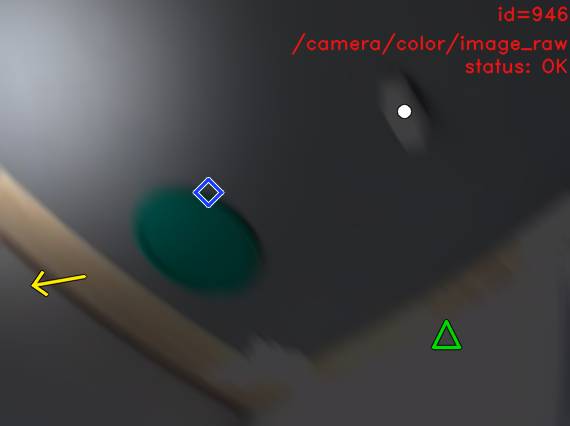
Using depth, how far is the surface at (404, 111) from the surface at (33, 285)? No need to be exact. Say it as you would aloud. fourteen inches
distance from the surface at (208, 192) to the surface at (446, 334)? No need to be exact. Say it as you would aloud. seven inches
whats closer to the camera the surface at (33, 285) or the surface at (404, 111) the surface at (404, 111)
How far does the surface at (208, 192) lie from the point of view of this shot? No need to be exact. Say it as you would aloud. thirteen inches
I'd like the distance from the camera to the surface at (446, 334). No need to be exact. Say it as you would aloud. thirteen inches
